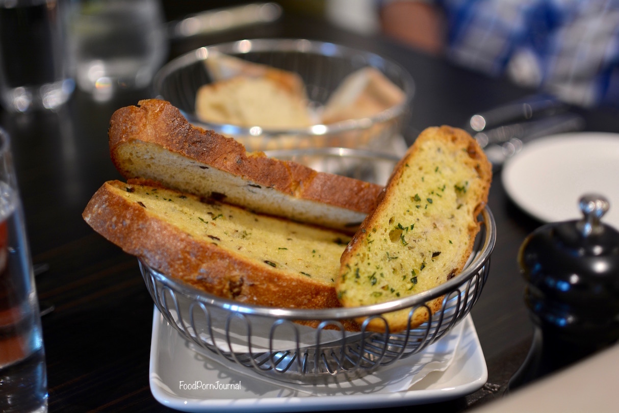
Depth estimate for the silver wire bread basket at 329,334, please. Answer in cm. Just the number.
37.7
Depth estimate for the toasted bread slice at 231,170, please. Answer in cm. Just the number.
40.6
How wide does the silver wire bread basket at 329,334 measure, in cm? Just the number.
14.9
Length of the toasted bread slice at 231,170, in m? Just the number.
0.145
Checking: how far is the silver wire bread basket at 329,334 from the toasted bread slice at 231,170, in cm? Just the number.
9.9
